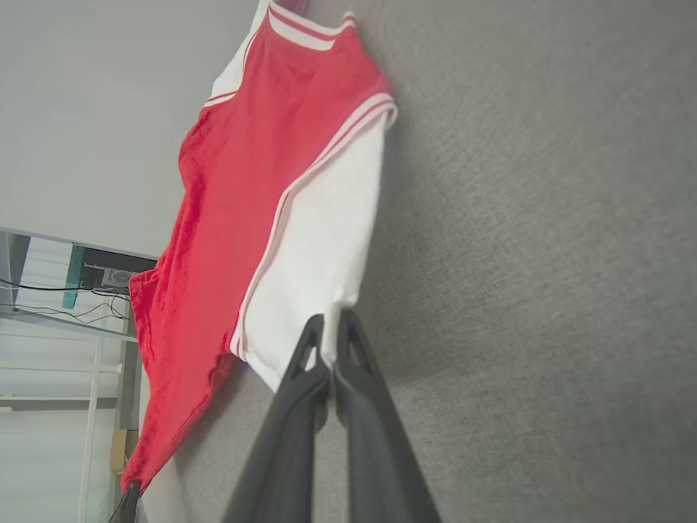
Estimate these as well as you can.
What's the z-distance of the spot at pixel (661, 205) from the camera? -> 3.5in.
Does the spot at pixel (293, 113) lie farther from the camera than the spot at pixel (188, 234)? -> no
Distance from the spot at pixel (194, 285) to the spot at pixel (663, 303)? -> Somewhere around 12.8in.
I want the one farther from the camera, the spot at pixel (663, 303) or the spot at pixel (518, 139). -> The spot at pixel (518, 139).
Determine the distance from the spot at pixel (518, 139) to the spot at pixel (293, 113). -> Looks like 5.9in.
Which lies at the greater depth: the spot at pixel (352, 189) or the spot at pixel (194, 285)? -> The spot at pixel (194, 285) is further away.
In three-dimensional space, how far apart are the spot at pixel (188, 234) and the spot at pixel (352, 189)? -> It's about 10.3in.
